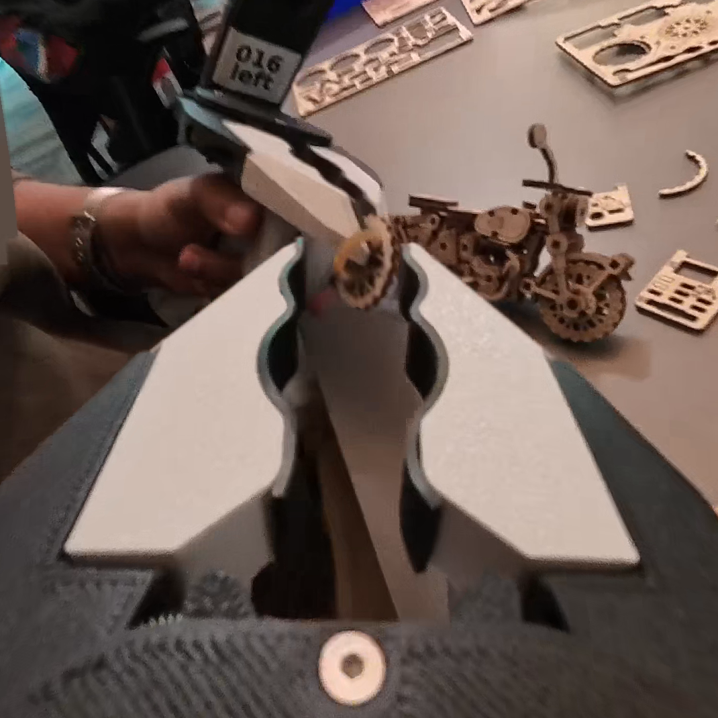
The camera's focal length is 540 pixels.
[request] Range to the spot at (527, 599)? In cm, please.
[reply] 6.9cm
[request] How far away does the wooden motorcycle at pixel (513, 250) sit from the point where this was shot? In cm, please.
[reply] 23.7cm
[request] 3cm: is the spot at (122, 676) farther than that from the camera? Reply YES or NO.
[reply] YES
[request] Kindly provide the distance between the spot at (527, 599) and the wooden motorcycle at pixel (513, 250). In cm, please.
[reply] 19.1cm
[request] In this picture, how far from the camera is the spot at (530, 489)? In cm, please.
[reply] 7.4cm
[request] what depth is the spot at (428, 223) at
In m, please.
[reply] 0.267m
